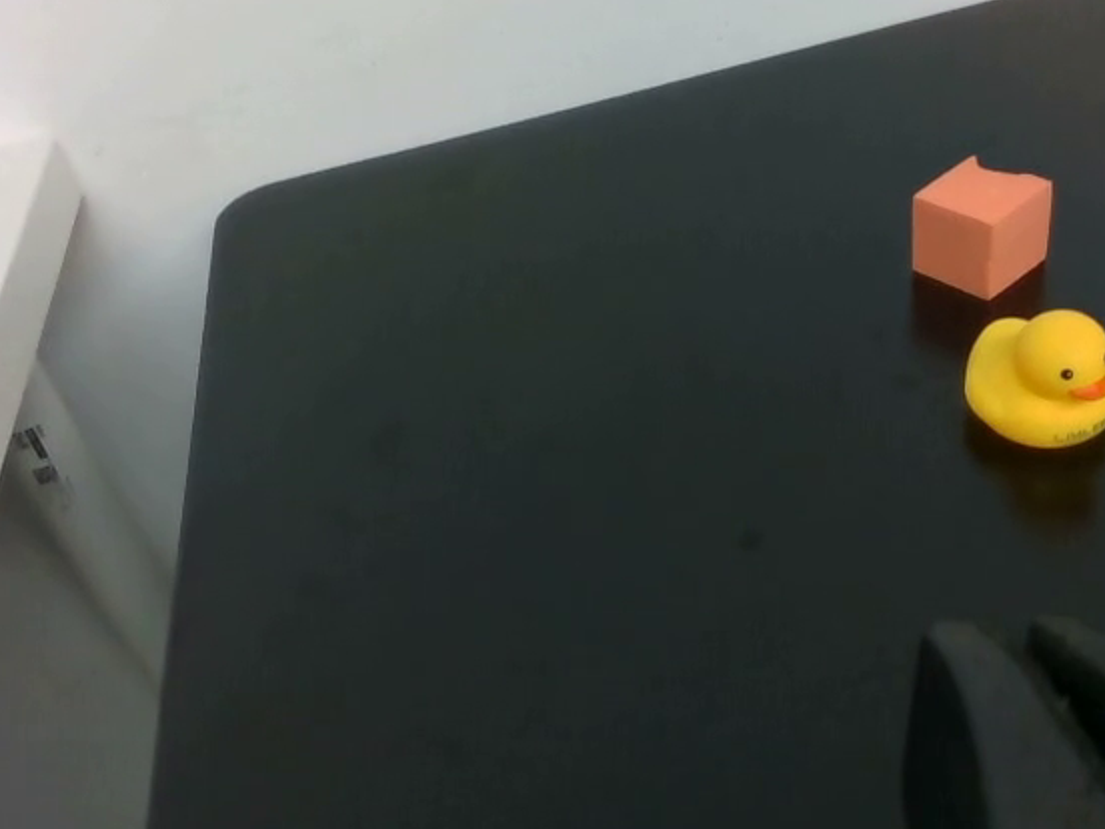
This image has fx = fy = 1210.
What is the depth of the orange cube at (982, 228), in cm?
49.1
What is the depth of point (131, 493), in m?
0.893
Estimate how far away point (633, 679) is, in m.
0.395
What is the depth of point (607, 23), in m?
0.723
